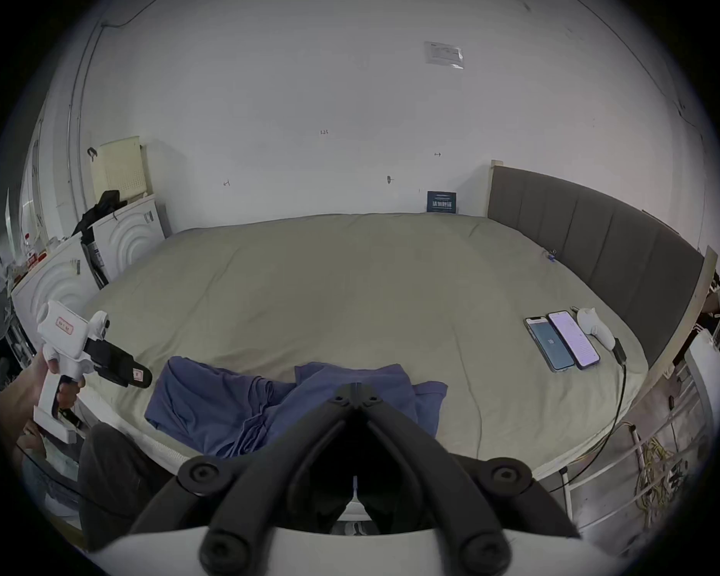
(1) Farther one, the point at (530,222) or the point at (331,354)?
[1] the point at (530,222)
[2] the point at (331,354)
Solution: [1]
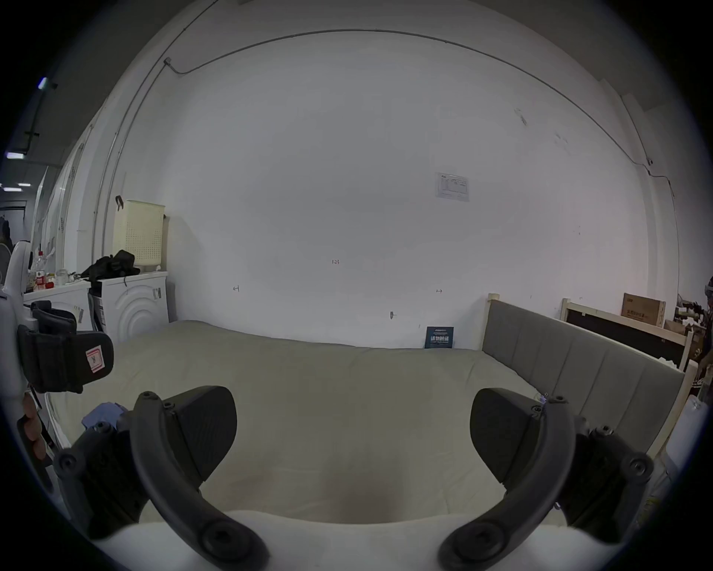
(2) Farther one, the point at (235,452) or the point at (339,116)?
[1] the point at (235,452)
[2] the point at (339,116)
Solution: [2]
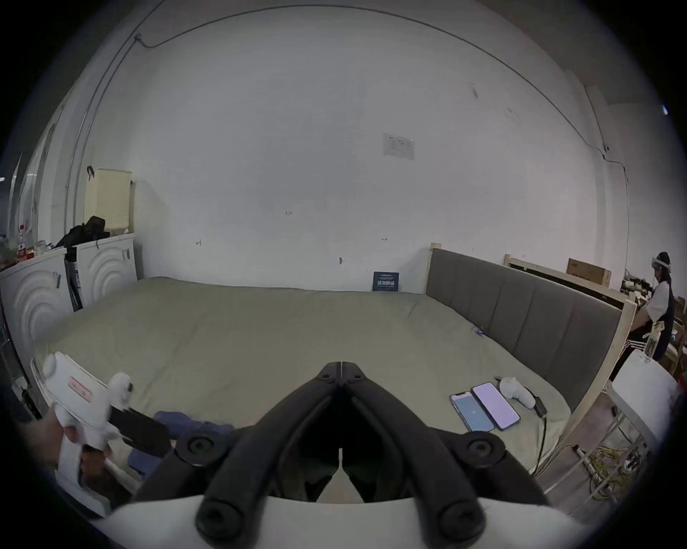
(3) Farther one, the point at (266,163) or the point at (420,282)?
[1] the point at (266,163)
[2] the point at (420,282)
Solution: [2]
